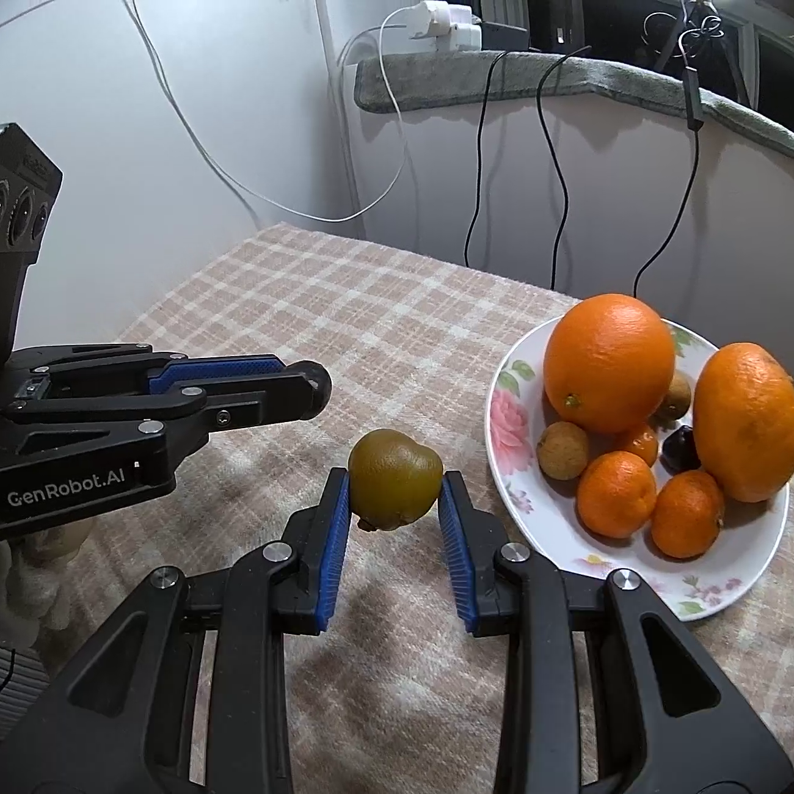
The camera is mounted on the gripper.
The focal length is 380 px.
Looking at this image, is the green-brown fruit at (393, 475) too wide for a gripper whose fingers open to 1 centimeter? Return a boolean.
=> True
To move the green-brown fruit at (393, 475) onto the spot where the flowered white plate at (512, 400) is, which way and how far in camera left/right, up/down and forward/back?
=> Right: 5.7 centimeters, up: 1.9 centimeters, forward: 6.5 centimeters
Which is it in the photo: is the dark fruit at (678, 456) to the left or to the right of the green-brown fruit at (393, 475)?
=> Right
